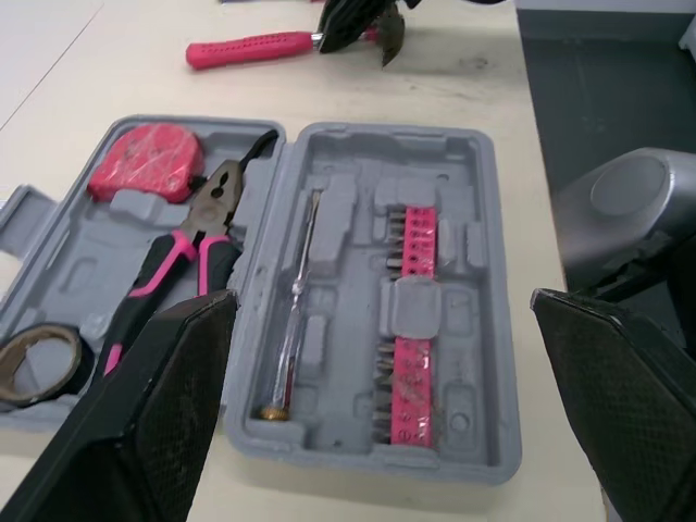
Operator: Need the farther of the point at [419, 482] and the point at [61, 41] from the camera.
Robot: the point at [61, 41]
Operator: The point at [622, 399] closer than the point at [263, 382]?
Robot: yes
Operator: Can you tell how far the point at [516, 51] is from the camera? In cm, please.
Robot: about 34.3 cm
